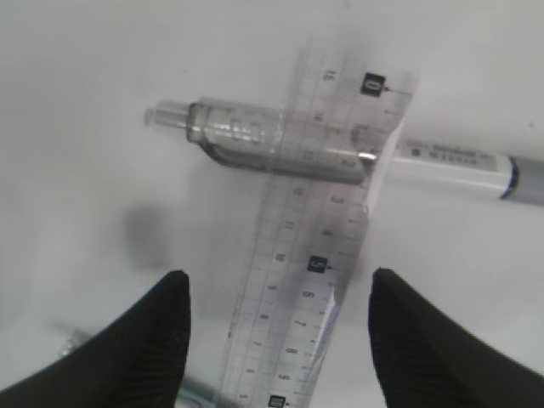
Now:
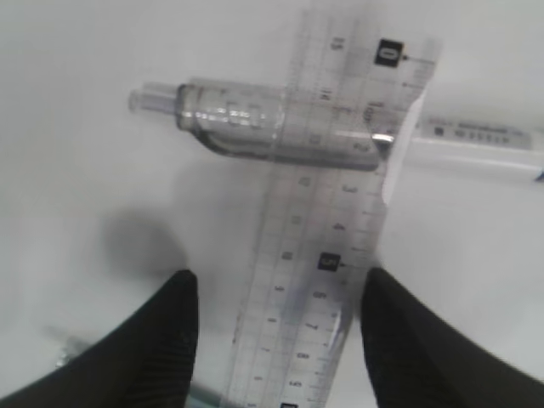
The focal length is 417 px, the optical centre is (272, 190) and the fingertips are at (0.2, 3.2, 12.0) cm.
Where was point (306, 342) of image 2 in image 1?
[295, 338]
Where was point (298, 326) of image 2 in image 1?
[288, 323]
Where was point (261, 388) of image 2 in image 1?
[252, 381]
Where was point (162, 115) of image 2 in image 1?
[174, 128]
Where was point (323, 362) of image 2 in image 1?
[310, 357]
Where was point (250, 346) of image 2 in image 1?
[243, 340]
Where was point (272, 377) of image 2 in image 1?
[263, 371]
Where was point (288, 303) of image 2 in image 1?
[280, 301]
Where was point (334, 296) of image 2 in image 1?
[322, 295]
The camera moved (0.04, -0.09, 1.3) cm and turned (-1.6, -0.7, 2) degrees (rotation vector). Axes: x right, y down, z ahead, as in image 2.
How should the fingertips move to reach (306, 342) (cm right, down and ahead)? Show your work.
In image 1: (295, 338)
Lens distortion: small
Without the rotation = (295, 338) rotated by (1.6, 0.7, -2) degrees = (305, 324)
Parallax in y = 324 - 342 = -18 px
Pixels from centre = 324 - 190 = 134 px
Depth = (focal length × move down - pixels from centre × move ahead) / parallax = (417 × (-0.09) - 134 × 1.3) / (-18) = (-37.53 - 174.2) / (-18) = -211.73 / (-18) = 11.8 cm
Right of the camera = (x - centre x) × depth / focal length = (306 - 272) × 11.8 / 417 = 1.0 cm
Down from the camera = (y - centre y) × depth / focal length = (342 - 190) × 11.8 / 417 = 4.3 cm
Offset = (right, down, depth) - fingertips = (1.0, 4.3, 11.8) - (0.2, 3.2, 12.0) = (0.8, 1.1, -0.2) cm
Between the fingers? yes
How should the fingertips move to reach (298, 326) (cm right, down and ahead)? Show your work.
In image 1: (288, 323)
Lens distortion: small
Without the rotation = (288, 323) rotated by (1.6, 0.7, -2) degrees = (297, 310)
Parallax in y = 310 - 326 = -16 px
Pixels from centre = 310 - 190 = 120 px
Depth = (focal length × move down - pixels from centre × move ahead) / parallax = (417 × (-0.09) - 120 × 1.3) / (-16) = (-37.53 - 156) / (-16) = -193.53 / (-16) = 12.1 cm
Right of the camera = (x - centre x) × depth / focal length = (298 - 272) × 12.1 / 417 = 0.8 cm
Down from the camera = (y - centre y) × depth / focal length = (326 - 190) × 12.1 / 417 = 3.9 cm
Offset = (right, down, depth) - fingertips = (0.8, 3.9, 12.1) - (0.2, 3.2, 12.0) = (0.6, 0.7, 0.1) cm
Between the fingers? yes
